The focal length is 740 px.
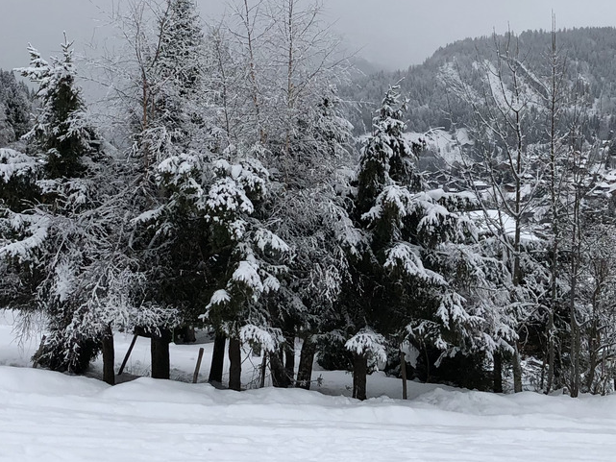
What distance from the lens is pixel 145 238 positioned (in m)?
15.0

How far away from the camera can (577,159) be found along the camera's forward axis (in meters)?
16.3

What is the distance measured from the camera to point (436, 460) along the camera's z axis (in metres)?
10.7

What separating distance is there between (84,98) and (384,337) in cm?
766

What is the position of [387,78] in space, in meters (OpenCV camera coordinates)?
(1.77, -3.38, 16.18)

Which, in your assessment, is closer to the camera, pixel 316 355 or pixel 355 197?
pixel 355 197

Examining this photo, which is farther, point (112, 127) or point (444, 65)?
point (444, 65)

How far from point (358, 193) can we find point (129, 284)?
15.5 ft

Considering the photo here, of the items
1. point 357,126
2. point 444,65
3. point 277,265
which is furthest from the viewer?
point 444,65

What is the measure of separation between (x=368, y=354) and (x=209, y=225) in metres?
4.15

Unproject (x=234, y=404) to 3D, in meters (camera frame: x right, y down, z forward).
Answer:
(-1.24, 2.91, 13.64)

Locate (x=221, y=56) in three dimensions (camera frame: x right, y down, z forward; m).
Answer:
(-1.78, -3.58, 15.01)

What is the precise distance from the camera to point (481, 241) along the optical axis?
16.3 metres

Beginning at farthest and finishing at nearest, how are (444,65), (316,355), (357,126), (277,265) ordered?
1. (444,65)
2. (316,355)
3. (357,126)
4. (277,265)

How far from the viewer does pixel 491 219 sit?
56.2 ft

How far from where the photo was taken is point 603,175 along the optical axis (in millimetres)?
16865

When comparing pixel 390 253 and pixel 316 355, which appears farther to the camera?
pixel 316 355

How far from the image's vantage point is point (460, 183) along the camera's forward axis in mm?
17417

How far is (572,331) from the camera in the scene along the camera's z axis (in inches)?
665

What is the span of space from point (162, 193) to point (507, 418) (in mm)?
7549

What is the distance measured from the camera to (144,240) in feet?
49.4

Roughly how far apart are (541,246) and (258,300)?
7352 mm

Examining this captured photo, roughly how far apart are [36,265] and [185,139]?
3555 mm
